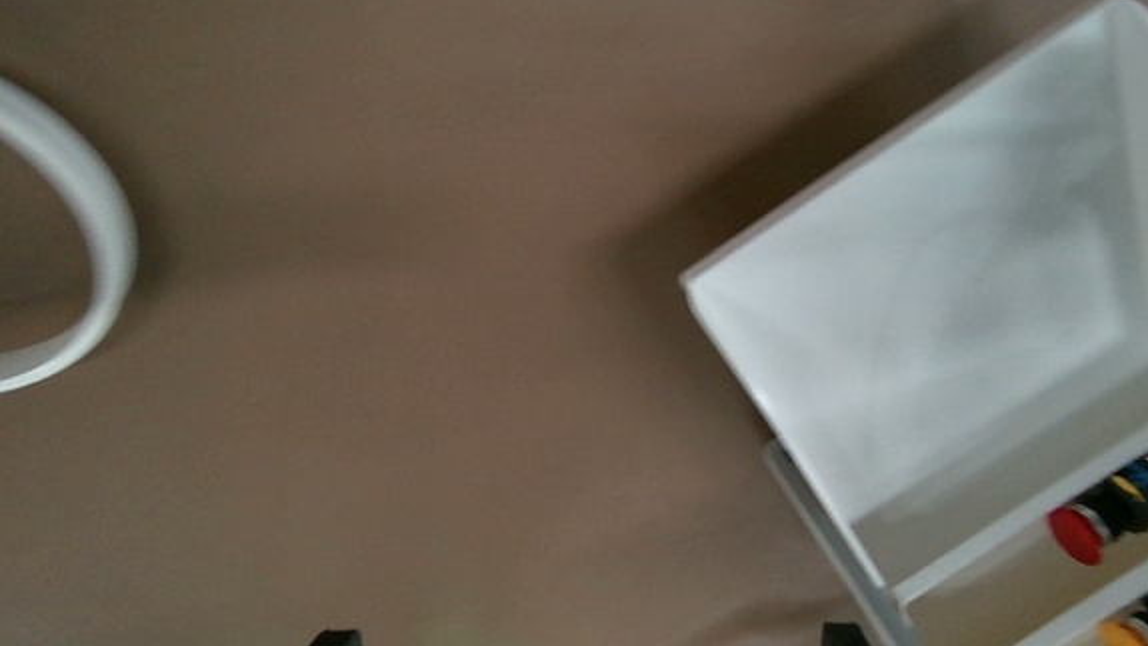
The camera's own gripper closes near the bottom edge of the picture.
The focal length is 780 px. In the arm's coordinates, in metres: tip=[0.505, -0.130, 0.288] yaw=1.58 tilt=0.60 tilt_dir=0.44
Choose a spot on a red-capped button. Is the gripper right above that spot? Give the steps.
Red-capped button: at (1073, 531)
Going straight down, the gripper lands at: (460, 151)
Error right in the image ≈ 0.303 m
Error up in the image ≈ -0.207 m
Image right, in the arm's axes = (cos(yaw), sin(yaw)) = (cos(1.58), sin(1.58)) = (-0.009, 1.000)
Image up, in the arm's axes = (-sin(yaw), cos(yaw)) = (-1.000, -0.009)
Move = error right × image right + error up × image up = 0.303 × (-0.009, 1.000) + (-0.207) × (-1.000, -0.009) = (0.204, 0.305) m
Target = tip + move = (0.505, -0.130) + (0.204, 0.305) = (0.709, 0.175) m
Length of the move = √(0.204² + 0.305²) = 0.367 m
Lined up (within 0.02 m)? 0.367 ≥ 0.02, so no
